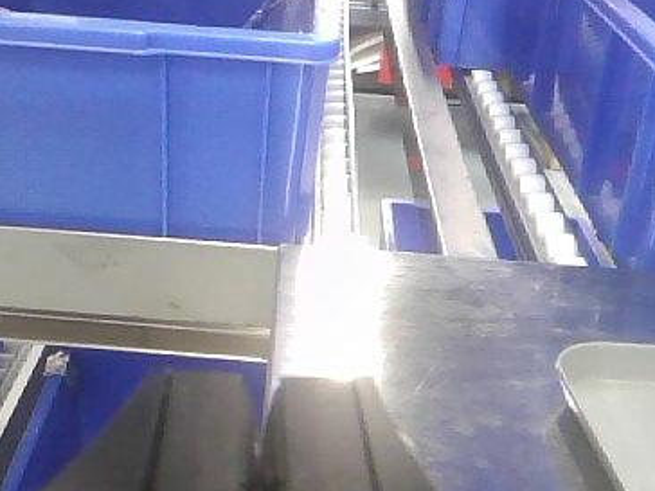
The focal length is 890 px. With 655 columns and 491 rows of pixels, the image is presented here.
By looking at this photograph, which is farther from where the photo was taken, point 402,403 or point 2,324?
point 2,324

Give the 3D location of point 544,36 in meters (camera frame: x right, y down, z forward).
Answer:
(0.201, -0.195, 0.862)

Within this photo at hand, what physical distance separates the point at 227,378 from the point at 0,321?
578 mm

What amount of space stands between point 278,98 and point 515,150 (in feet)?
1.188

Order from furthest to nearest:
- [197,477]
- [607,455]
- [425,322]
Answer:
[425,322]
[607,455]
[197,477]

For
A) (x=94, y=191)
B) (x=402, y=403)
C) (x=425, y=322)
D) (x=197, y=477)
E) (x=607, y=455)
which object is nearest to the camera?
(x=197, y=477)

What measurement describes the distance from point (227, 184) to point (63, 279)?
14.2 centimetres

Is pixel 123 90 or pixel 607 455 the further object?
pixel 123 90

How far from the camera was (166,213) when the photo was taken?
0.587 meters

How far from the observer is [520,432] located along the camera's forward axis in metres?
0.416

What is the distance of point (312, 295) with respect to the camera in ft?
1.713

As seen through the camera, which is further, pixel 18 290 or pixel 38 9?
pixel 38 9

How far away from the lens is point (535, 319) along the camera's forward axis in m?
0.523

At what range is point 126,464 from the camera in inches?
3.66

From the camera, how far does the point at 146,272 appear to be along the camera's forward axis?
619mm

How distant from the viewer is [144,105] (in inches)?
21.27

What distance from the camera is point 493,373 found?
1.513 ft

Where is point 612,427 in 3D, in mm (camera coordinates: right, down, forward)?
(125, 80, 416)

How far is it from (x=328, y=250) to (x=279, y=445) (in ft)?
1.590

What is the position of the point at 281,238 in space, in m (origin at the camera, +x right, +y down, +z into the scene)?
(-0.031, -0.005, 0.605)

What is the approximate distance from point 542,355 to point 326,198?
224 mm

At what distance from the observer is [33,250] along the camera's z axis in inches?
23.86

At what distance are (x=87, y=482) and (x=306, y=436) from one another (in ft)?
0.083
